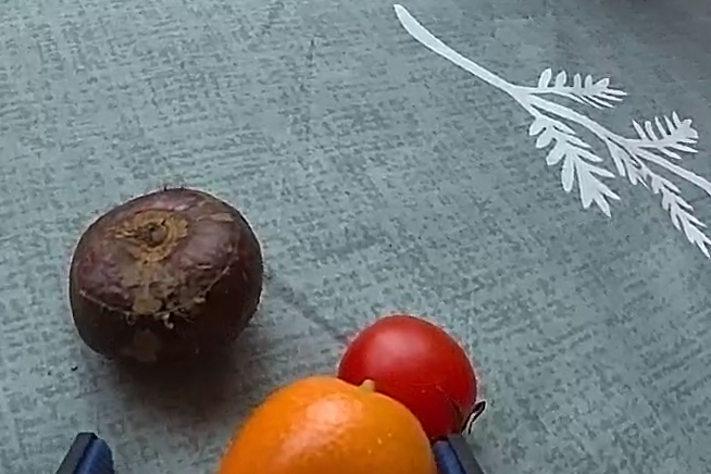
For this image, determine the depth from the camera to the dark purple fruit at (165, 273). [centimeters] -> 12.6 centimeters.
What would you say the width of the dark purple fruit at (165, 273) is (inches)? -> Looks like 1.5 inches.
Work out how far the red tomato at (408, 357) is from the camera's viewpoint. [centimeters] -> That's 12.2 centimeters.
